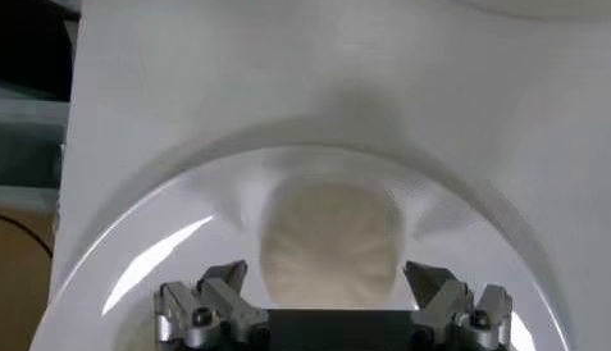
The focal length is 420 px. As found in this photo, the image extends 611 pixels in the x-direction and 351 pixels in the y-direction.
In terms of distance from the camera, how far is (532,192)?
264mm

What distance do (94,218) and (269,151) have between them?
12.7cm

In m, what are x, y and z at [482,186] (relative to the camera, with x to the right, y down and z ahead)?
(0.112, 0.007, 0.265)

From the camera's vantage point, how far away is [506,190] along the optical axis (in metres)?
0.265

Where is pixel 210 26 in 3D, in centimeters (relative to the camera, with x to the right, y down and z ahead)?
(-6.3, -9.9, 27.8)

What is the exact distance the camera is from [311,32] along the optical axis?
27.6 cm

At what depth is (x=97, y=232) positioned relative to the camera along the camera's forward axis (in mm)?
271

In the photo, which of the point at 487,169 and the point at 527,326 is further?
the point at 487,169

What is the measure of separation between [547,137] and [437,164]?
0.073m

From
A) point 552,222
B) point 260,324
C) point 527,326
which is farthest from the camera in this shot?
point 552,222

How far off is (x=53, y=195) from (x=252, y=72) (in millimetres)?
704

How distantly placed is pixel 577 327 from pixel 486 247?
85 millimetres

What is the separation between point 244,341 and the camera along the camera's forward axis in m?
0.145

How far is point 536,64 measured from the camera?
0.883ft

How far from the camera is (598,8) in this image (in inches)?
10.56

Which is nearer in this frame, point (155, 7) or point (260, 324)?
point (260, 324)

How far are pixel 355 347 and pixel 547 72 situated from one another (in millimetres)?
226

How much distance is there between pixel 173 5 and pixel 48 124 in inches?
26.00

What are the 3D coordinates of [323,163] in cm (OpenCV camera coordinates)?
(1.0, -0.7, 24.2)

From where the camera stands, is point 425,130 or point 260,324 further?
point 425,130

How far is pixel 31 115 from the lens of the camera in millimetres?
798

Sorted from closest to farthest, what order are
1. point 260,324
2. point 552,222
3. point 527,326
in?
point 260,324, point 527,326, point 552,222

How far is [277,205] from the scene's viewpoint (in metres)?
0.247
